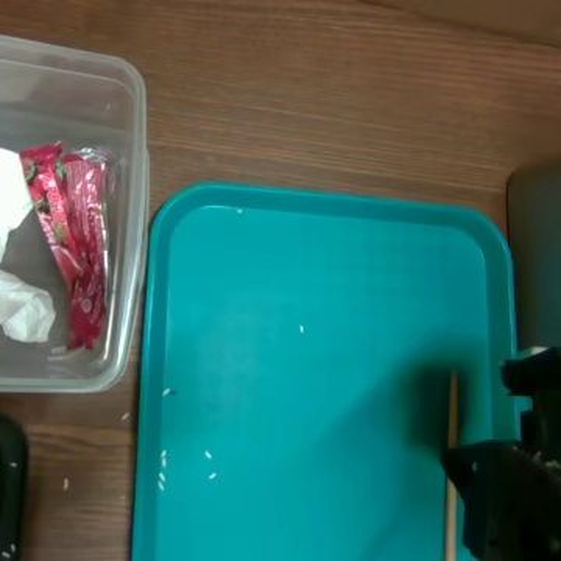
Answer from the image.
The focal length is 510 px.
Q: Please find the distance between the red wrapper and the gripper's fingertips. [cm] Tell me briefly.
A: roughly 28.6 cm
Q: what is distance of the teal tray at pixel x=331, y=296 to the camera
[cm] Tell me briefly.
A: It's about 39.9 cm away.
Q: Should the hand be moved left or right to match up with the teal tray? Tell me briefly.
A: The teal tray? right.
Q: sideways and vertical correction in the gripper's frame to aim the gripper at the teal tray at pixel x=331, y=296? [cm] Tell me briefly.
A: Move the gripper 6.3 cm right and 11.4 cm down.
